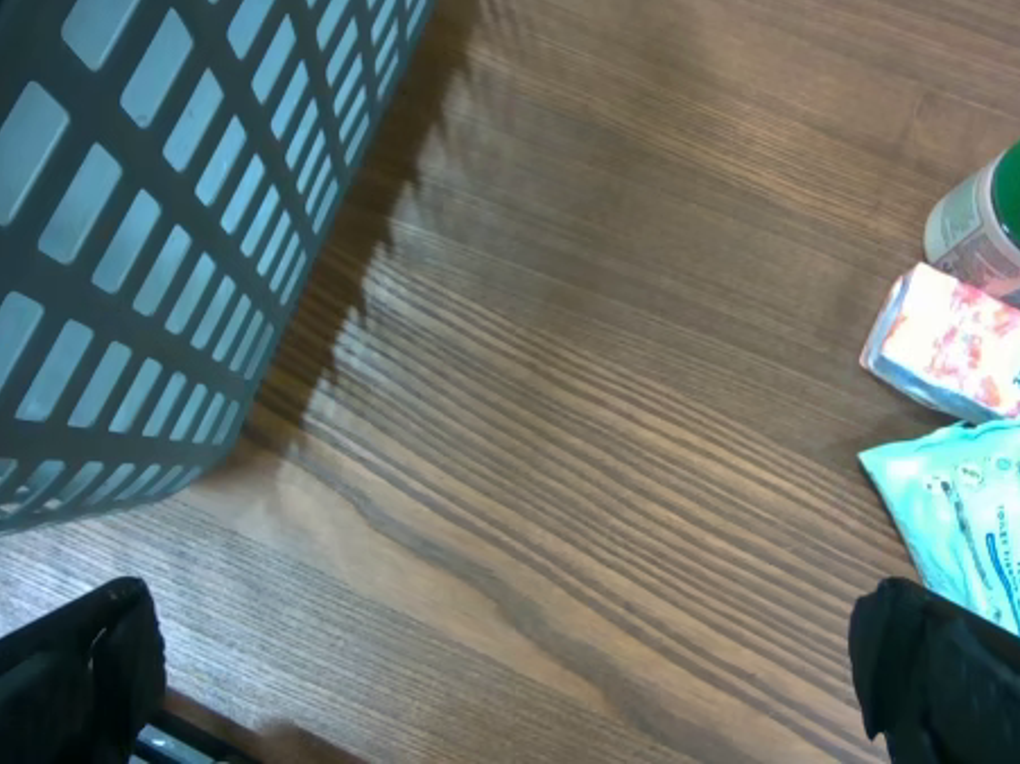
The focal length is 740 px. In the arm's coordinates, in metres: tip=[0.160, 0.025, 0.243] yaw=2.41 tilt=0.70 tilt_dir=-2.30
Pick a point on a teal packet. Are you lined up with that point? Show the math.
Teal packet: pixel (964, 482)
Going straight down, the gripper lands at: (511, 564)
Gap right in the picture ≈ 0.204 m
Gap up in the picture ≈ 0.038 m
Picture right, in the arm's axes = (cos(yaw), sin(yaw)) = (cos(2.41), sin(2.41)) = (-0.744, 0.668)
Picture up, in the arm's axes = (-sin(yaw), cos(yaw)) = (-0.668, -0.744)
Move = gap right · picture right + gap up · picture up = 0.204 · (-0.744, 0.668) + 0.038 · (-0.668, -0.744) = (-0.177, 0.108) m
New position = tip + move = (0.160, 0.025) + (-0.177, 0.108) = (-0.017, 0.133) m
Length of the move = √((-0.177)² + 0.108²) = 0.207 m
Lined up (within 0.02 m)? 0.207 ≥ 0.02, so no
